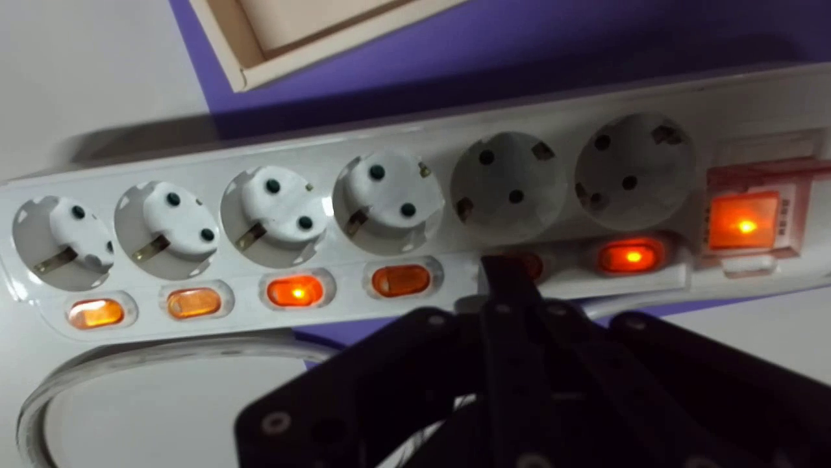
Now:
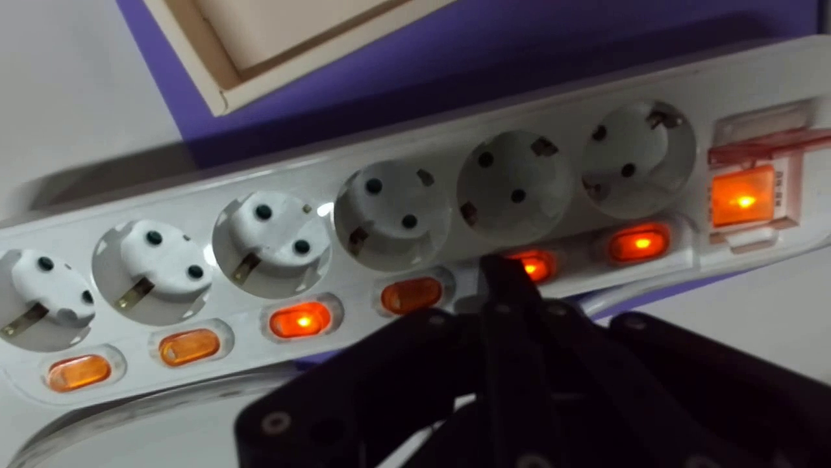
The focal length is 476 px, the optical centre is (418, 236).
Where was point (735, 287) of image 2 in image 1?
[740, 314]
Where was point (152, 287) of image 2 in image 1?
[168, 244]
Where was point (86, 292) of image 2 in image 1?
[109, 242]
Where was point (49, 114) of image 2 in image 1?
[94, 77]
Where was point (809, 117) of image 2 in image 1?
[818, 147]
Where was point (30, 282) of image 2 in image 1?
[64, 227]
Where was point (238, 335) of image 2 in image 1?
[238, 297]
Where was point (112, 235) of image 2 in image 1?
[134, 192]
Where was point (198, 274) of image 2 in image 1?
[210, 237]
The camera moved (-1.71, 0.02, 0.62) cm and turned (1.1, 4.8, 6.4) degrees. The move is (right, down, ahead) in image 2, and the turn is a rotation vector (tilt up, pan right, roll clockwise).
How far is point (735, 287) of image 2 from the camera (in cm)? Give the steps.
Match in image 1: (740, 314)
Lens distortion: small
With the camera's turn undone = (740, 314) rotated by (-1.1, -4.8, -6.4) degrees = (692, 287)
Shift in x = 692 - 735 = -43 px
Pixels from centre = 692 - 418 = 274 px
Depth = (focal length × move right - pixels from centre × move ahead) / shift = (476 × (-1.71) - 274 × 0.62) / (-43) = (-813.96 - 169.88) / (-43) = -983.84 / (-43) = 22.9 cm
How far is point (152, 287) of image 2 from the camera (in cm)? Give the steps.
Match in image 1: (168, 244)
Lens distortion: small
With the camera's turn undone = (168, 244) rotated by (-1.1, -4.8, -6.4) degrees = (118, 285)
Shift in x = 118 - 152 = -34 px
Pixels from centre = 118 - 418 = -300 px
Depth = (focal length × move right - pixels from centre × move ahead) / shift = (476 × (-1.71) - (-300) × 0.62) / (-34) = (-813.96 - (-186)) / (-34) = -627.96 / (-34) = 18.5 cm
